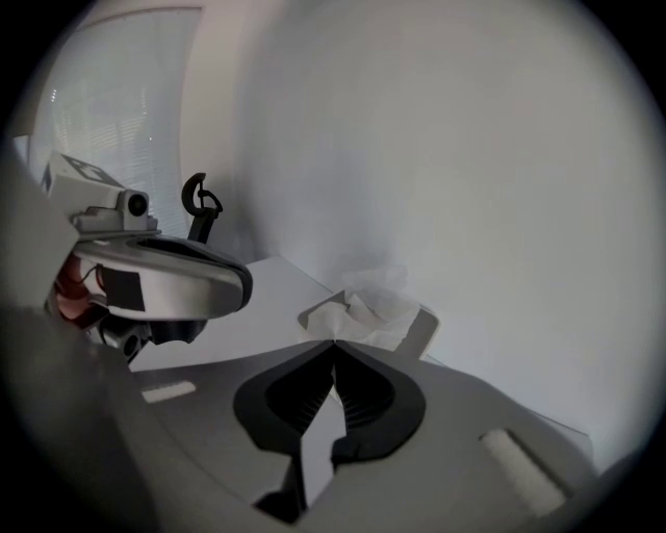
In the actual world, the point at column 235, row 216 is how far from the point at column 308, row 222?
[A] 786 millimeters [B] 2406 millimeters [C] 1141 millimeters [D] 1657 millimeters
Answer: A
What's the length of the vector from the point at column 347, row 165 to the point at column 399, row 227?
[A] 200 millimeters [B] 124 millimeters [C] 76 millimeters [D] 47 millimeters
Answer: B
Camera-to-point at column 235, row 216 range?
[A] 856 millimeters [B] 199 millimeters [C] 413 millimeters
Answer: A
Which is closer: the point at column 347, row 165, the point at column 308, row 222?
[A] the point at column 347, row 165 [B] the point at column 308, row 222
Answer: A
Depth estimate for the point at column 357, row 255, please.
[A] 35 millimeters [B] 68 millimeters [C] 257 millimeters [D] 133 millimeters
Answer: C
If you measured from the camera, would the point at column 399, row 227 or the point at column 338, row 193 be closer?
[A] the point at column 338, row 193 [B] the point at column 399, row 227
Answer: B
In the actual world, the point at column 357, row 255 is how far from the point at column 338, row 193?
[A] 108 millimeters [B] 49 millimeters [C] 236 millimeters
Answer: A
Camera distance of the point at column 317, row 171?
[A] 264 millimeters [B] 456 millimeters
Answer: A
